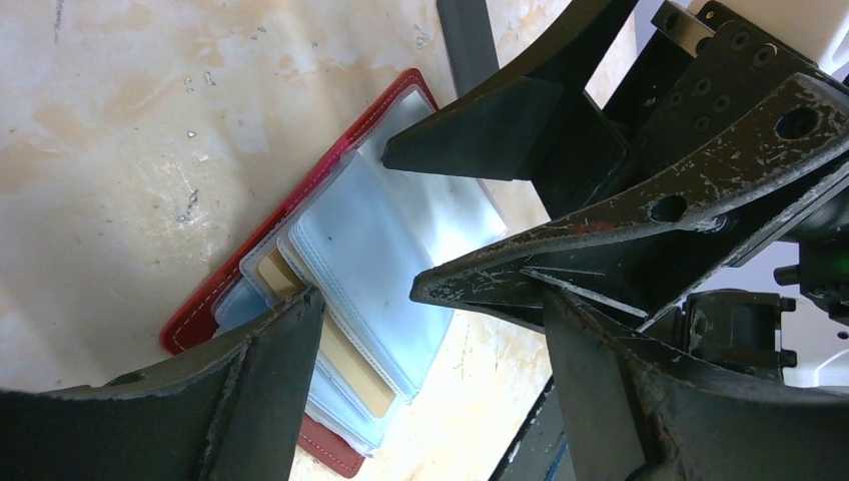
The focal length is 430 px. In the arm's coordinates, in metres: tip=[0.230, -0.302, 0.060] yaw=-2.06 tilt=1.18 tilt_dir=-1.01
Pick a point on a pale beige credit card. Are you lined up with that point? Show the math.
Pale beige credit card: pixel (345, 360)
Where the gripper would land if lowered straight down: (377, 293)
Gap right in the image ~ -0.010 m
Gap up in the image ~ -0.024 m
Image right, in the arm's axes = (cos(yaw), sin(yaw)) = (cos(-2.06), sin(-2.06)) = (-0.470, -0.883)
Image up, in the arm's axes = (-sin(yaw), cos(yaw)) = (0.883, -0.470)
Move = gap right * image right + gap up * image up = -0.010 * (-0.470, -0.883) + (-0.024) * (0.883, -0.470) = (-0.016, 0.020) m
New position = tip + move = (0.230, -0.302) + (-0.016, 0.020) = (0.214, -0.282) m
Length of the move = sqrt((-0.016)**2 + 0.020**2) = 0.026 m
Lined up (within 0.02 m)? 0.026 >= 0.02, so no
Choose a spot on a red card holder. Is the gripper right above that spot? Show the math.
Red card holder: pixel (189, 330)
Where the gripper would land if lowered straight down: (377, 293)
Gap right in the image ~ -0.060 m
Gap up in the image ~ -0.009 m
Image right, in the arm's axes = (cos(yaw), sin(yaw)) = (cos(-2.06), sin(-2.06)) = (-0.470, -0.883)
Image up, in the arm's axes = (-sin(yaw), cos(yaw)) = (0.883, -0.470)
Move = gap right * image right + gap up * image up = -0.060 * (-0.470, -0.883) + (-0.009) * (0.883, -0.470) = (0.020, 0.057) m
New position = tip + move = (0.230, -0.302) + (0.020, 0.057) = (0.250, -0.245) m
Length of the move = sqrt(0.020**2 + 0.057**2) = 0.060 m
Lined up (within 0.02 m)? 0.060 >= 0.02, so no
